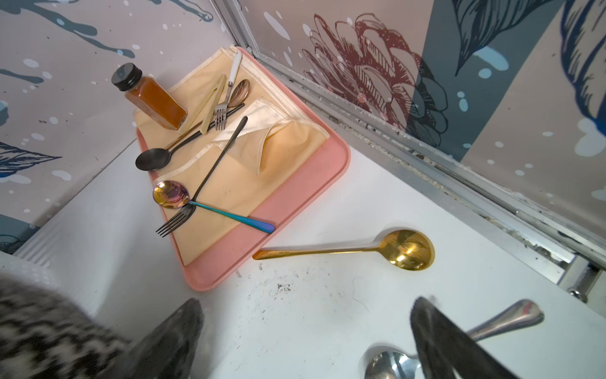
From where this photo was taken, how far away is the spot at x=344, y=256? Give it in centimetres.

24.7 cm.

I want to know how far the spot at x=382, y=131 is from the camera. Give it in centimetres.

34.6 cm.

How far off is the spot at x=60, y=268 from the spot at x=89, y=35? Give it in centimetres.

38.5 cm.

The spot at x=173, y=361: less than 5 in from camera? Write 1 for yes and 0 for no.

1

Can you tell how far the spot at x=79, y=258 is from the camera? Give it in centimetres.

35.2 cm.

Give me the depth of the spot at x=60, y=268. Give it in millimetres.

354 mm.

